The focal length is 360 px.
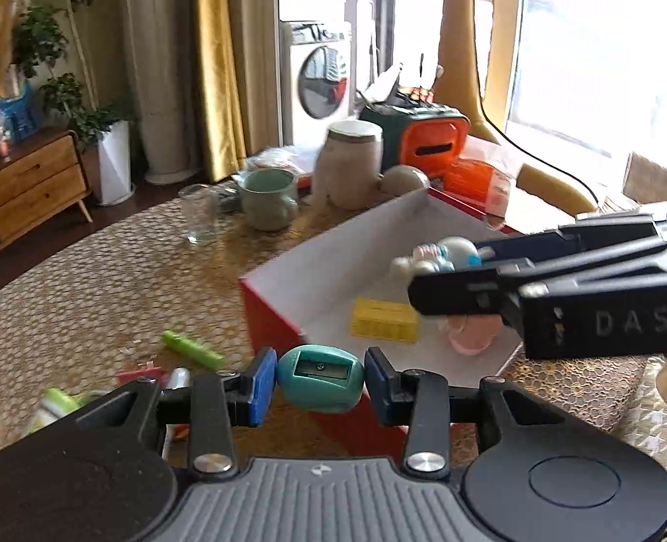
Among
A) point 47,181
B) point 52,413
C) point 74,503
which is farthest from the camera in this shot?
point 47,181

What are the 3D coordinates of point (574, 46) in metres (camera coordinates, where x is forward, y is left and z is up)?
(1.579, -1.526, 1.388)

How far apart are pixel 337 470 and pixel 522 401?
0.052 metres

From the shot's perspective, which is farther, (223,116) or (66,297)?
(223,116)

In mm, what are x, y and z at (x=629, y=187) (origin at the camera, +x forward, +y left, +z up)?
(804, -893, 246)

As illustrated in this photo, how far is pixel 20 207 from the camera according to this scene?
1.088 meters

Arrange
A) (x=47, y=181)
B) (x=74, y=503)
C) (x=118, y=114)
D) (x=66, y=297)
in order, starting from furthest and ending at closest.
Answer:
1. (x=118, y=114)
2. (x=47, y=181)
3. (x=66, y=297)
4. (x=74, y=503)

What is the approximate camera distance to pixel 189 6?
3.974ft

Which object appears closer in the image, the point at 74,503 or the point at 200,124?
the point at 74,503

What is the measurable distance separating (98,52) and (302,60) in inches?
42.06

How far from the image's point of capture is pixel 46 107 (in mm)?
1179

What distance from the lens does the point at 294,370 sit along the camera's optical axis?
13.6 cm

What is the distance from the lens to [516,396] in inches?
3.25

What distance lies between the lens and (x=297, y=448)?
29.3 cm

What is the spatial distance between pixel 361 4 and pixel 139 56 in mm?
1564

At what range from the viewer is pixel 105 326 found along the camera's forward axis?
390 millimetres

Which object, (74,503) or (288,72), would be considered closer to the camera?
(74,503)

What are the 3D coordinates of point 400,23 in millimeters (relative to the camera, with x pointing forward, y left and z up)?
(2338, -543, 1923)

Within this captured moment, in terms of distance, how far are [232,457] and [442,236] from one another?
43.2 centimetres

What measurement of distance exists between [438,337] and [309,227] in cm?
27.0

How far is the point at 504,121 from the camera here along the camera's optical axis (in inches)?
43.48

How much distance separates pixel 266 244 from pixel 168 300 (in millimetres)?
166

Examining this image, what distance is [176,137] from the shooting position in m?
1.591
